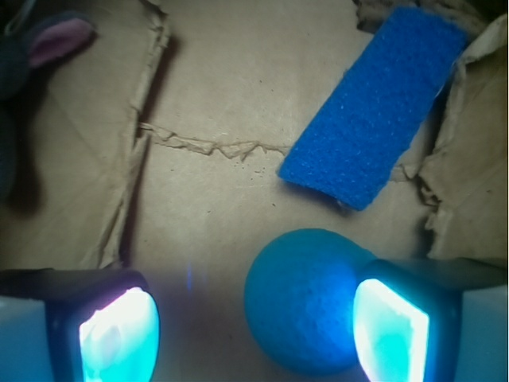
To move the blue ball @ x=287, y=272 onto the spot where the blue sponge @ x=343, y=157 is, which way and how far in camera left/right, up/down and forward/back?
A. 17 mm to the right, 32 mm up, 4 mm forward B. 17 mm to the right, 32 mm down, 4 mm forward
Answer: A
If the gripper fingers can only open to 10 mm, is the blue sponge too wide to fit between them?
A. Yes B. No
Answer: A
